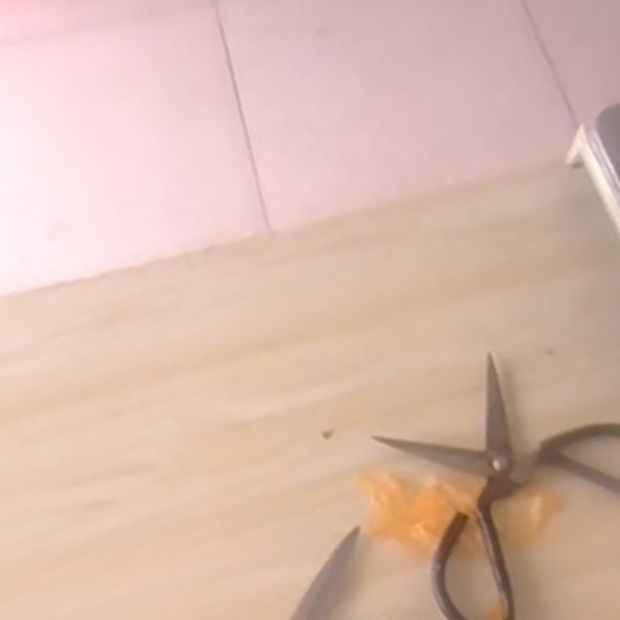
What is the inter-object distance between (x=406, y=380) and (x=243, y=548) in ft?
0.652

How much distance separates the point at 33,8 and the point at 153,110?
648 mm

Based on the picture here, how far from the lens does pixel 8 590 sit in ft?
2.422

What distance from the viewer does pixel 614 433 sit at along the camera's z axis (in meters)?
0.750

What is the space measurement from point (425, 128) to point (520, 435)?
4.890 feet

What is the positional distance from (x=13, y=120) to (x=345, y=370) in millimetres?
1543

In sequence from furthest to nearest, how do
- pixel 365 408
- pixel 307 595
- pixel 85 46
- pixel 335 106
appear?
pixel 85 46 → pixel 335 106 → pixel 365 408 → pixel 307 595

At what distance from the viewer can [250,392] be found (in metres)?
0.807

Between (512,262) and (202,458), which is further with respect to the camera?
(512,262)

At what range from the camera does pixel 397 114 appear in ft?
7.145

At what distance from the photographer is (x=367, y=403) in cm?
80.9

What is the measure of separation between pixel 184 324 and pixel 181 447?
11.2cm

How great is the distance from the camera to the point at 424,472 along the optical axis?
0.761 m

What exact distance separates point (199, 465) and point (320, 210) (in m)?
1.092

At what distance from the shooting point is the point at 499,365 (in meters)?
0.817

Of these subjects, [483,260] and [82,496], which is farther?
[483,260]

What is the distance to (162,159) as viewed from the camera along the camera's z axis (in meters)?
2.010

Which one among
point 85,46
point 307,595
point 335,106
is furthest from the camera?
point 85,46

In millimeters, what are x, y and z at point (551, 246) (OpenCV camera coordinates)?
(218, -57, 875)

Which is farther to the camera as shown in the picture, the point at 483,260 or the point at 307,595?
the point at 483,260

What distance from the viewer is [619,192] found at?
786 millimetres

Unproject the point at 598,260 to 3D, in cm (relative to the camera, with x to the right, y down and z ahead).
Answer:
(25.6, -4.4, 85.8)

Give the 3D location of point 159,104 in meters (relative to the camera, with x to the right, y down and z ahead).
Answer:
(-0.313, -0.427, 2.121)
